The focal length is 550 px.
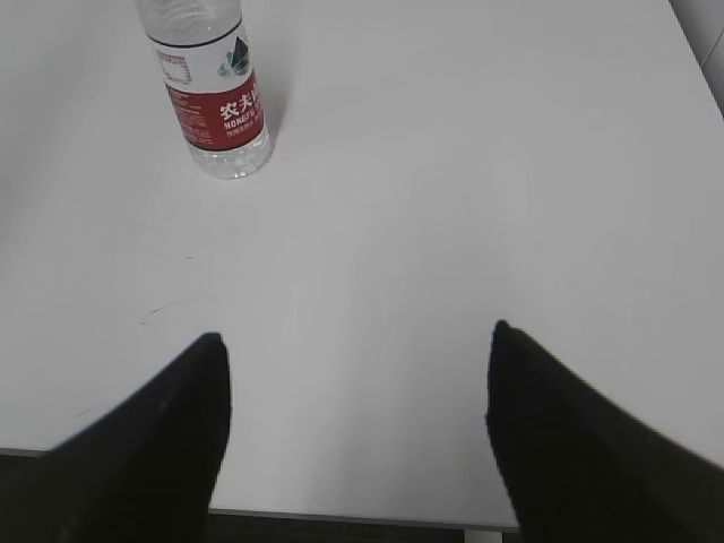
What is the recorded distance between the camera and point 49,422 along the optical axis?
1.096 ft

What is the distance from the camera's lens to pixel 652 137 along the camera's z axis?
47.5 centimetres

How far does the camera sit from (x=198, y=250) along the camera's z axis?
0.41 meters

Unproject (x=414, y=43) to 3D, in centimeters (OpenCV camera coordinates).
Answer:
(5.0, -20.7, 55.6)

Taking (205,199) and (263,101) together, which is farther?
(263,101)

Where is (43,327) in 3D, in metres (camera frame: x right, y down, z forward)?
(-0.213, 0.051, 0.371)

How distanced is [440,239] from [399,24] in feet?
0.91

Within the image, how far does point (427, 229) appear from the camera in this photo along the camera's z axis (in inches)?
16.46

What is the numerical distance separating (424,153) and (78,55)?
0.35 m

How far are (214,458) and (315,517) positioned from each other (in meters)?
0.23

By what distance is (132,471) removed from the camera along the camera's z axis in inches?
2.89

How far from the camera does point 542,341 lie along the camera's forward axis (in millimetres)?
364

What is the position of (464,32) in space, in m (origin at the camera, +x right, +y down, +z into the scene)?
(0.101, -0.221, 0.565)

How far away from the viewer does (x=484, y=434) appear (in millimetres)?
327

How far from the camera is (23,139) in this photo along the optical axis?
0.48 metres

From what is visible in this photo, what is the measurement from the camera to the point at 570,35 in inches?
22.05

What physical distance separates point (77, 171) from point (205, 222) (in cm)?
12.4

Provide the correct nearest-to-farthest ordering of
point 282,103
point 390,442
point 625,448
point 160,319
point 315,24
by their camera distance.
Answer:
1. point 625,448
2. point 390,442
3. point 160,319
4. point 282,103
5. point 315,24

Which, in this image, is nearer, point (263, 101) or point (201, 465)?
point (201, 465)

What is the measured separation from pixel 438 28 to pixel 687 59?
0.789 ft

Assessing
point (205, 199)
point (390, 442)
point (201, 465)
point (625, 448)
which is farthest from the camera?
point (205, 199)

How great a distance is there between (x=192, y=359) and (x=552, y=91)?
0.49 meters

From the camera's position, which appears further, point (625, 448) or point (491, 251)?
point (491, 251)
